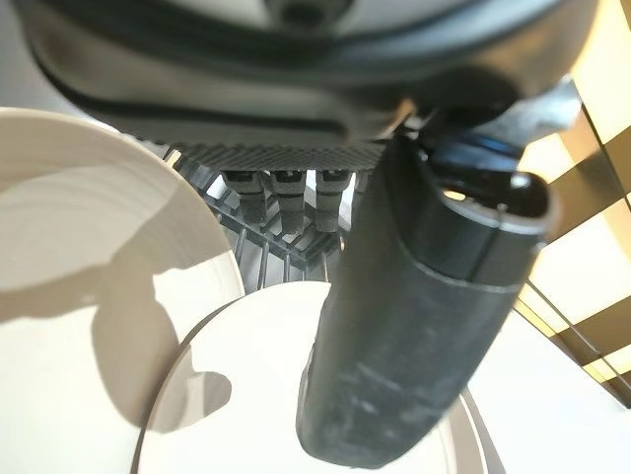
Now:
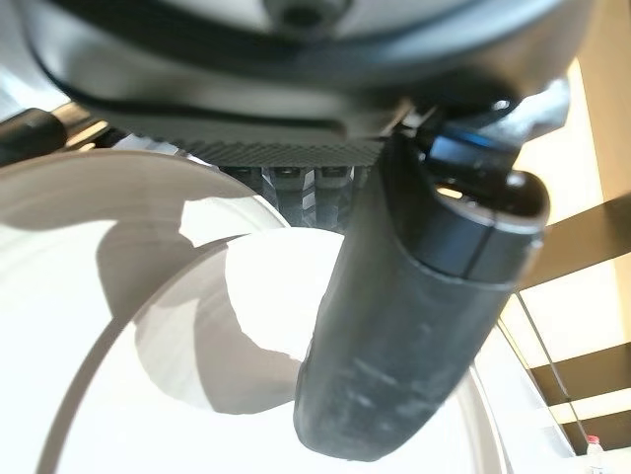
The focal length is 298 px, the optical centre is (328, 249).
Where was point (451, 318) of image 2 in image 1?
on the gripper
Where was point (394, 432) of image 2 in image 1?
on the gripper
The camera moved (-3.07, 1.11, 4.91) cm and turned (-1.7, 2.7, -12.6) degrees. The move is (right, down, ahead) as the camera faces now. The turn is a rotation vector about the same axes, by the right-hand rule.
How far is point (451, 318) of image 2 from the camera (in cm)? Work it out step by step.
Same point in image 1: it moves with the camera, so can't triangulate
Estimated depth ≈ 5.3 cm
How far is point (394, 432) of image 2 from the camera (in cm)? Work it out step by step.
Same point in image 1: it moves with the camera, so can't triangulate
Estimated depth ≈ 7.2 cm
